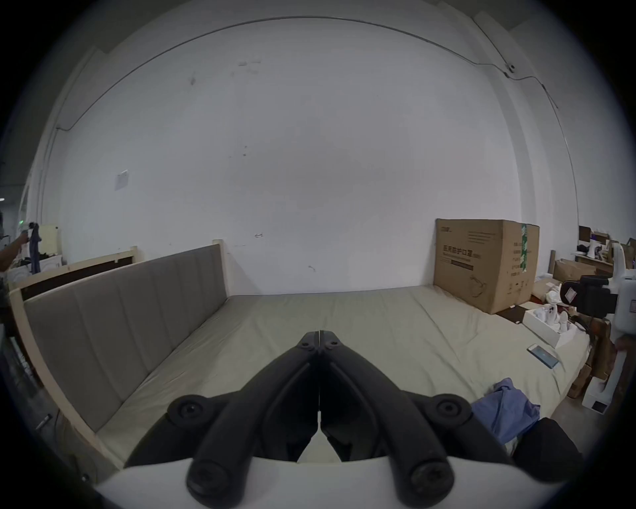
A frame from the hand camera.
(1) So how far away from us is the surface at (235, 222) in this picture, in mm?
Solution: 1134 mm.
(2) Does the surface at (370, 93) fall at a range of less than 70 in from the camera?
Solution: Yes.
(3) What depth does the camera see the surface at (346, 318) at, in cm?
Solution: 84.8 cm.
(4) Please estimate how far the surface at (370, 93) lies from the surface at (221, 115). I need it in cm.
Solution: 110.1 cm.
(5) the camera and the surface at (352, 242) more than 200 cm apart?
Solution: No.
